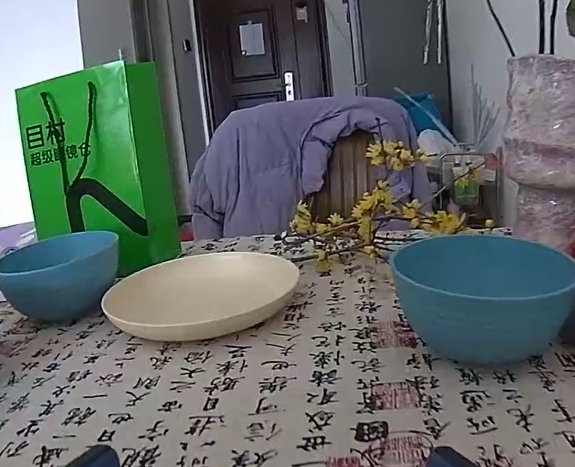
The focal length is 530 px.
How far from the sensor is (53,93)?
0.596 m

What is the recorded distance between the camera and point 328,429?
307 mm

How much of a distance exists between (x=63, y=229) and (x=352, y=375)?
0.443 metres

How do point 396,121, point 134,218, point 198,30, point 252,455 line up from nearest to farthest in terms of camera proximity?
point 252,455 → point 134,218 → point 396,121 → point 198,30

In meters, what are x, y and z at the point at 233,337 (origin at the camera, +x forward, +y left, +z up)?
(0.443, 0.045, -0.088)

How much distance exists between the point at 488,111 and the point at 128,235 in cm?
185.9

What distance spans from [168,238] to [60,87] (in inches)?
9.48

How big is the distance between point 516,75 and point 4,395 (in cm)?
58.8

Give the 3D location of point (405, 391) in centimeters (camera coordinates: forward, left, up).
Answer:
(34.0, -8.0, -10.5)

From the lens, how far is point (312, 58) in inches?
181.68

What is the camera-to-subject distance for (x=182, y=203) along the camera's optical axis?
4198 mm

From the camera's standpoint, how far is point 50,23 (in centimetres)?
255.8

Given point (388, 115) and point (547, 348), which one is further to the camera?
point (388, 115)

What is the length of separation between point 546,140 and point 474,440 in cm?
35.5

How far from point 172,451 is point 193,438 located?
17mm

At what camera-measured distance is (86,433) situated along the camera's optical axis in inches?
12.58

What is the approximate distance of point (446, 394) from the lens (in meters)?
0.331

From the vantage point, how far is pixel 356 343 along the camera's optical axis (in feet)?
1.352

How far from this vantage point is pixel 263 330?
0.451 metres

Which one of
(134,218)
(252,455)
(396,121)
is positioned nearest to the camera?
(252,455)

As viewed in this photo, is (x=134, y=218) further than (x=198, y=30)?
No

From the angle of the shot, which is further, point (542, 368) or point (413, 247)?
point (413, 247)

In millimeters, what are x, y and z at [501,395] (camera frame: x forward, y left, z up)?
(320, -143, -103)
